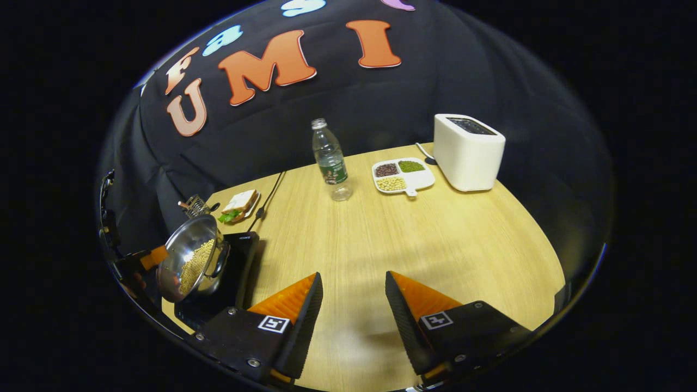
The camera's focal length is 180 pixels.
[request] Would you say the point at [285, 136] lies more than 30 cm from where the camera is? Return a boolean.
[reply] True
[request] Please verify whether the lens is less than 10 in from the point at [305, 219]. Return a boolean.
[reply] False
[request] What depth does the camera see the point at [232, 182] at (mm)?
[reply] 725 mm.
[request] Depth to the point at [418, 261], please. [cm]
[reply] 27.2 cm.
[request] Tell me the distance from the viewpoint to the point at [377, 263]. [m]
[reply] 0.292 m.
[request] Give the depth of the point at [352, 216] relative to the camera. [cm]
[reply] 40.1 cm.
